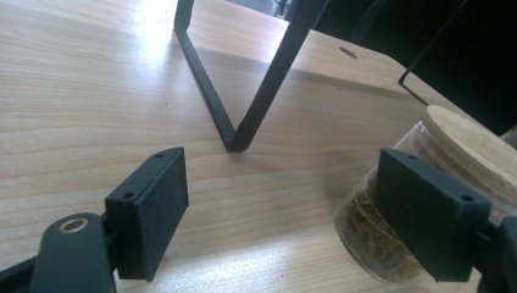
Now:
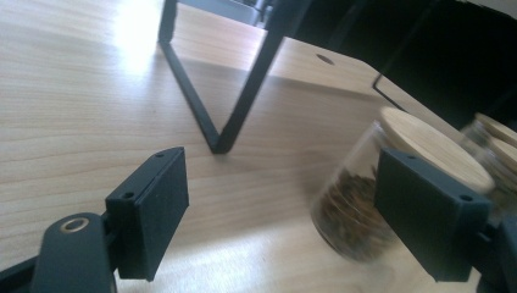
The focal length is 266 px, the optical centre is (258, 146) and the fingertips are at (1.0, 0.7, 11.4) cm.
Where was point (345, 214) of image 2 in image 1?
[376, 226]
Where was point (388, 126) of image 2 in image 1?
[437, 127]
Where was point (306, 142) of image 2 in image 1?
[330, 141]
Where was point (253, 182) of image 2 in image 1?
[271, 185]
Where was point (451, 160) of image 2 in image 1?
[513, 168]
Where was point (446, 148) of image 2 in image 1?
[505, 154]
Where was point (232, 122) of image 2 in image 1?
[249, 118]
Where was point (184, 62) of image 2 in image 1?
[201, 52]
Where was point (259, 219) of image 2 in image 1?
[276, 227]
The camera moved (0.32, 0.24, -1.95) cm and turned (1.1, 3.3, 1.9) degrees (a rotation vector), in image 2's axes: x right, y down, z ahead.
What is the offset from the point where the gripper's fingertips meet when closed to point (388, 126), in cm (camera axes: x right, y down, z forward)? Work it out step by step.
Match in image 1: (437, 127)
Lens distortion: small
With the camera's turn undone = (437, 127) rotated by (-1.1, -3.3, -1.9) degrees = (415, 127)
Disparity in x = 415 - 388 = 27 px
Pixels from centre = 415 - 258 = 157 px
Depth = (focal length * move right - pixels from centre * move ahead) / disparity = (266 * 0.32 - 157 * (-1.95)) / 27 = (85.12 - (-306.15)) / 27 = 391.27 / 27 = 14.5 cm
Right of the camera = (x - centre x) * depth / focal length = (388 - 258) * 14.5 / 266 = 7.1 cm
Down from the camera = (y - centre y) * depth / focal length = (126 - 146) * 14.5 / 266 = -1.1 cm
From the fingertips = (right, down, depth) - fingertips = (7.1, -1.1, 14.5) - (1.0, 0.7, 11.4) = (6.1, -1.8, 3.1) cm
Is that point where the fingertips would close? no
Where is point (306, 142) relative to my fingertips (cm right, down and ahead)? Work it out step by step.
Match in image 1: (330, 141)
Lens distortion: small
With the camera's turn undone = (330, 141) rotated by (-1.1, -3.3, -1.9) degrees = (314, 144)
Disparity in x = 314 - 306 = 8 px, too small to triangulate
Estimated depth: about 27.1 cm
Right of the camera = (x - centre x) * depth / focal length = (306 - 258) * 27.1 / 266 = 4.9 cm
Down from the camera = (y - centre y) * depth / focal length = (142 - 146) * 27.1 / 266 = -0.4 cm
From the fingertips = (right, down, depth) - fingertips = (4.9, -0.4, 27.1) - (1.0, 0.7, 11.4) = (3.9, -1.1, 15.7) cm
Is that point where the fingertips would close? no
